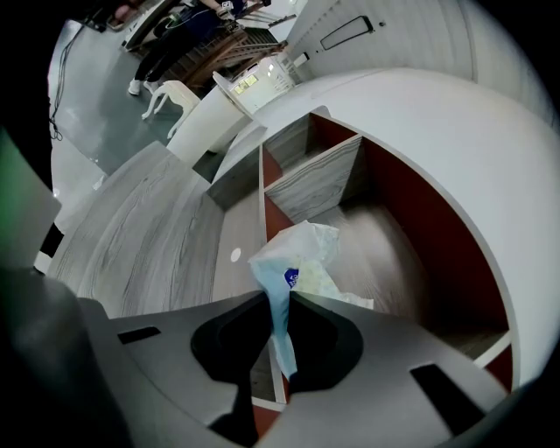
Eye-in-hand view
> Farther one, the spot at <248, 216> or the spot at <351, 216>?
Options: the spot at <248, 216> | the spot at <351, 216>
the spot at <248, 216>
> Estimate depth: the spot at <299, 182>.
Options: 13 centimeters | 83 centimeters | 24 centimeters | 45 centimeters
24 centimeters
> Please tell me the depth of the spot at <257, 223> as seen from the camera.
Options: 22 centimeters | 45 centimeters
45 centimeters
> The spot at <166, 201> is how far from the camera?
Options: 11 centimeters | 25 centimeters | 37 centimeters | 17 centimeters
37 centimeters
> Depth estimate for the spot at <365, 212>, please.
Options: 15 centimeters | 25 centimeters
25 centimeters
